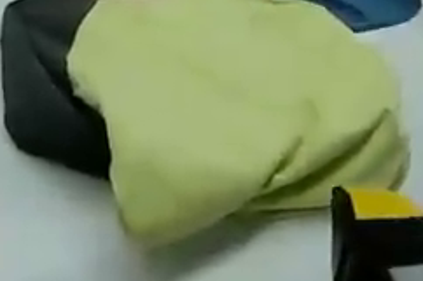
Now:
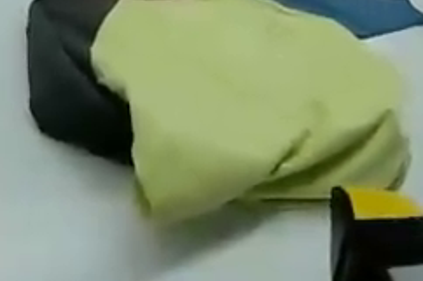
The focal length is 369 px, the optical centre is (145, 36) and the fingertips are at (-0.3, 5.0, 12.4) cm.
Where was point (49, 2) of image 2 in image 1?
[25, 6]
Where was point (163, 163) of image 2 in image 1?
[143, 183]
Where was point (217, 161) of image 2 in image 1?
[202, 178]
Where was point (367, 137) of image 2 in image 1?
[364, 141]
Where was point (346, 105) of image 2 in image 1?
[340, 105]
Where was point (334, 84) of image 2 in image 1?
[327, 81]
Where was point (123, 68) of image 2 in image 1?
[100, 78]
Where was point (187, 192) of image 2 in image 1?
[172, 214]
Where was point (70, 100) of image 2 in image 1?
[45, 114]
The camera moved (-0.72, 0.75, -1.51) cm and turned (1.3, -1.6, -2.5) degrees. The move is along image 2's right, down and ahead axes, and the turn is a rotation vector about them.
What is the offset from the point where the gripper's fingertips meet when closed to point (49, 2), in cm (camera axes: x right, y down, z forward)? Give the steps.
Same point in image 1: (25, 6)
Lens distortion: too large to triangulate
Depth ≈ 32.6 cm
Right of the camera ≈ -8.7 cm
Down from the camera ≈ -3.1 cm
From the fingertips = (right, down, depth) - fingertips = (-8.7, -3.1, 32.6) - (-0.3, 5.0, 12.4) = (-8.4, -8.1, 20.2) cm
Between the fingers? no
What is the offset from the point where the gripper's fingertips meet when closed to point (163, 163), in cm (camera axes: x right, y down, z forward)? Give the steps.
Same point in image 1: (143, 183)
Lens distortion: too large to triangulate
Depth ≈ 15.7 cm
Right of the camera ≈ 0.8 cm
Down from the camera ≈ 5.6 cm
From the fingertips = (right, down, depth) - fingertips = (0.8, 5.6, 15.7) - (-0.3, 5.0, 12.4) = (1.1, 0.6, 3.3) cm
Between the fingers? no
